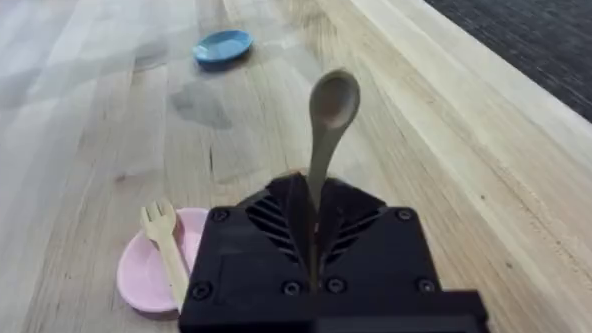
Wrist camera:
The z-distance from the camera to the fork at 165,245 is 26 centimeters.
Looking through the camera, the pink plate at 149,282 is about 25 centimeters away.
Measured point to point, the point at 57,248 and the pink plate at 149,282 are 10 centimeters apart.
